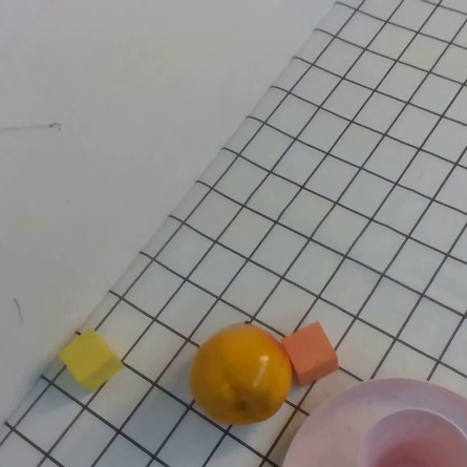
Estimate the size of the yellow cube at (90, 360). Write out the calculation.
True span: about 4.6 cm
Edges: (74, 340), (106, 380)
Span in the image = sqrt((106 - 74)^2 + (380 - 340)^2) = 51 px
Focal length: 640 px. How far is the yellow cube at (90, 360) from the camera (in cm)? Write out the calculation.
Depth = focal length * true span / span in the image = 640 * 4.6 / 51 = 57.7 cm
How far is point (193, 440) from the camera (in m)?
0.542
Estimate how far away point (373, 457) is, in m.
0.455
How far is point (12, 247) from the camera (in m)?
0.482
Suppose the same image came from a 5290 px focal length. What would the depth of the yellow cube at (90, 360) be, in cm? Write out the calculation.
Depth = focal length * true span / span in the image = 5290 * 4.6 / 51 = 477.1 cm
